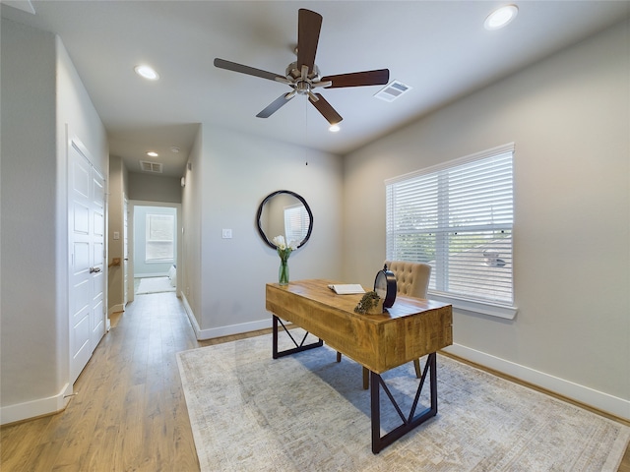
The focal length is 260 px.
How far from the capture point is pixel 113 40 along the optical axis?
1867mm

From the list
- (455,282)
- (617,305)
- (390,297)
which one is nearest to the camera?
(390,297)

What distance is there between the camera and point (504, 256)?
231 cm

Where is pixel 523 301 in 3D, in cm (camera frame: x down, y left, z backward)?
(55, -176, -218)

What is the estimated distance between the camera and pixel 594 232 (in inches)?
72.2

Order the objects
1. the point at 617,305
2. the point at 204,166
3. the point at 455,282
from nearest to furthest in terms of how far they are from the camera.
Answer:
the point at 617,305
the point at 455,282
the point at 204,166

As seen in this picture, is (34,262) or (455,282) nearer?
(34,262)

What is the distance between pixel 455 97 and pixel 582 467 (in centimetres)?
291

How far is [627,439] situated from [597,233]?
126 cm

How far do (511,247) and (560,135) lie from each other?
94cm

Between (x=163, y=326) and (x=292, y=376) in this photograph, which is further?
(x=163, y=326)

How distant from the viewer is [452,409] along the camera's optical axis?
1.77 meters

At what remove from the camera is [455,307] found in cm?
268

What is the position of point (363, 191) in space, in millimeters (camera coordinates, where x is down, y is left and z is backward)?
(-689, -750, -3963)

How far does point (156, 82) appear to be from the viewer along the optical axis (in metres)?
2.34

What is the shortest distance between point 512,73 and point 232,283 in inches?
142

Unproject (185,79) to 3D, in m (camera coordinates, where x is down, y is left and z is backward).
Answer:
(-1.40, 1.16, -2.30)

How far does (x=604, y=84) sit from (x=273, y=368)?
336 cm

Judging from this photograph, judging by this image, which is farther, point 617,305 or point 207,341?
point 207,341

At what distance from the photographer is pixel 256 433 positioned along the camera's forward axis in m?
1.56

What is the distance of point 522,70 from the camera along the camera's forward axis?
2.19 meters

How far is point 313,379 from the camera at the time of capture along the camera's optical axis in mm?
2180

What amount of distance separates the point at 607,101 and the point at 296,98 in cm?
240
